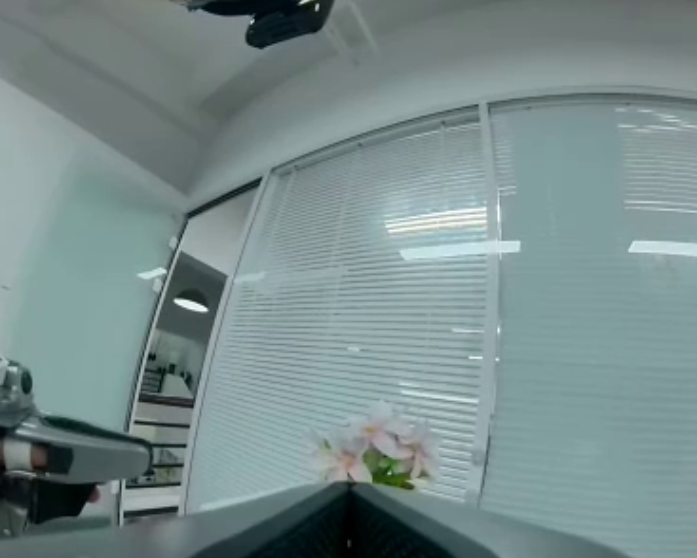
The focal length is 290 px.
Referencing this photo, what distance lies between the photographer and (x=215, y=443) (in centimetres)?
96.2

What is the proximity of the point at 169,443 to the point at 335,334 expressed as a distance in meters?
1.876

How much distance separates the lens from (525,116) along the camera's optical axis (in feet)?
2.958

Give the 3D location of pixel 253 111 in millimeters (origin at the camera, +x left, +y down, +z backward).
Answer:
(748, -1381, -2200)

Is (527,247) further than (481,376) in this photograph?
Yes

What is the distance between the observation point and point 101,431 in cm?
14.6

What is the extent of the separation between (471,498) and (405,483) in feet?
1.392

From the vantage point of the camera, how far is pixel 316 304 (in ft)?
3.287

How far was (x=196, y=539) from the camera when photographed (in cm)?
5.0

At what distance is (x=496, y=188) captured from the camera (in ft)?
2.714

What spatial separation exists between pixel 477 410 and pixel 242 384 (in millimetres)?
849

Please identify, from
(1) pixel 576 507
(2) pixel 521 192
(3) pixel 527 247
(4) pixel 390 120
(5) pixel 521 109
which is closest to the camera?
(1) pixel 576 507

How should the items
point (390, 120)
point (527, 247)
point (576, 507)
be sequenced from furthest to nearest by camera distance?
point (390, 120) → point (527, 247) → point (576, 507)

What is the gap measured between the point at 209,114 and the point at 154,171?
829 mm

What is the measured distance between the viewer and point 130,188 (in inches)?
69.06

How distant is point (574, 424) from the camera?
1.521 ft

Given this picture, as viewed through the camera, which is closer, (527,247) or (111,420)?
(527,247)

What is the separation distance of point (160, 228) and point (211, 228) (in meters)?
0.376

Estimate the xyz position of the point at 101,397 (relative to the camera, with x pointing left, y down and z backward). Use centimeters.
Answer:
(158.3, 66.9, -137.8)

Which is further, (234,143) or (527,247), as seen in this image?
(234,143)

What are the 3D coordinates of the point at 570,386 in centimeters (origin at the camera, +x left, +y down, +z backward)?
(-49.1, 21.2, -50.4)

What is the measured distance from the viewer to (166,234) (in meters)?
1.938

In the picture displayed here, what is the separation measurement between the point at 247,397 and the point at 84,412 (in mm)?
1339
